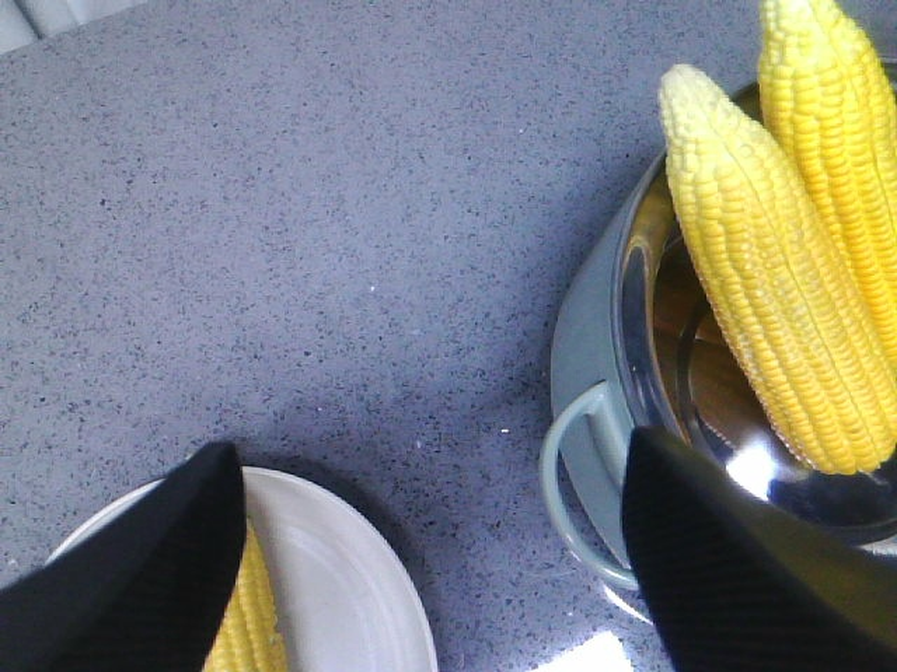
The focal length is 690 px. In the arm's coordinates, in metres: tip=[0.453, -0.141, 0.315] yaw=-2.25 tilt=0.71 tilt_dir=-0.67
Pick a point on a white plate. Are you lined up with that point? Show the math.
White plate: pixel (351, 609)
Spot straight below the gripper: (423, 525)
Offset right in the picture ≈ -0.035 m
Offset up in the picture ≈ -0.038 m
Picture right, in the arm's axes = (cos(yaw), sin(yaw)) = (cos(-2.25), sin(-2.25)) = (-0.628, -0.778)
Picture up, in the arm's axes = (-sin(yaw), cos(yaw)) = (0.778, -0.628)
Move = offset right * picture right + offset up * picture up = -0.035 * (-0.628, -0.778) + (-0.038) * (0.778, -0.628) = (-0.008, 0.051) m
New position = tip + move = (0.453, -0.141) + (-0.008, 0.051) = (0.445, -0.090) m
Distance to move = sqrt((-0.008)^2 + 0.051^2) = 0.052 m
Lined up (within 0.02 m)? 0.052 >= 0.02, so no
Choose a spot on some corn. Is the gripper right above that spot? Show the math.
Corn: pixel (792, 315)
Spot straight below the gripper: (423, 525)
Offset right in the picture ≈ 0.134 m
Offset up in the picture ≈ 0.072 m
Picture right, in the arm's axes = (cos(yaw), sin(yaw)) = (cos(-2.25), sin(-2.25)) = (-0.628, -0.778)
Picture up, in the arm's axes = (-sin(yaw), cos(yaw)) = (0.778, -0.628)
Move = offset right * picture right + offset up * picture up = 0.134 * (-0.628, -0.778) + 0.072 * (0.778, -0.628) = (-0.028, -0.149) m
New position = tip + move = (0.453, -0.141) + (-0.028, -0.149) = (0.425, -0.290) m
Distance to move = sqrt((-0.028)^2 + (-0.149)^2) = 0.152 m
Lined up (within 0.02 m)? 0.152 >= 0.02, so no
